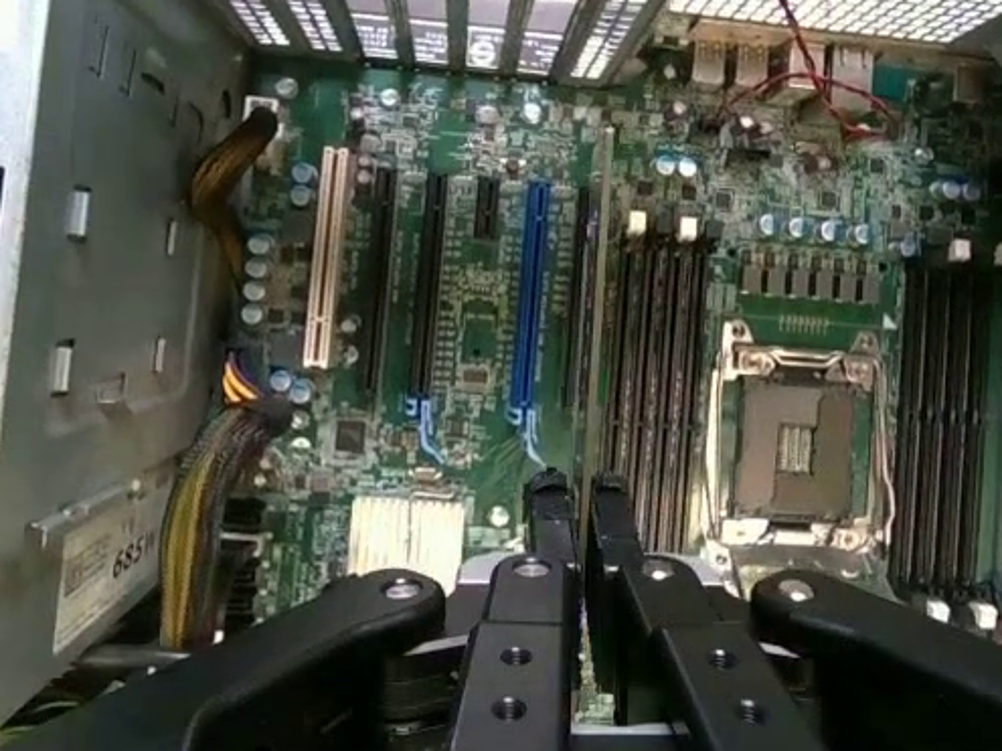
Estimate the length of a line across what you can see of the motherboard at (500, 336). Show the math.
Physical size: about 31.7 cm
Opposite edges: (231, 339), (990, 331)
Apparent size = sqrt((990 - 231)^2 + (339 - 331)^2) = 759 px
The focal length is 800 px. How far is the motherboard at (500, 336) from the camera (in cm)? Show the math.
Distance from the camera = focal length * physical size / apparent size = 800 * 31.7 / 759 = 33.4 cm
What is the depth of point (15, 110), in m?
0.172
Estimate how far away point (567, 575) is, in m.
0.113
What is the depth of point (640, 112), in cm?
33.5
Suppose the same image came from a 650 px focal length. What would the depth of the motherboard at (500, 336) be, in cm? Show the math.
Distance from the camera = focal length * physical size / apparent size = 650 * 31.7 / 759 = 27.1 cm
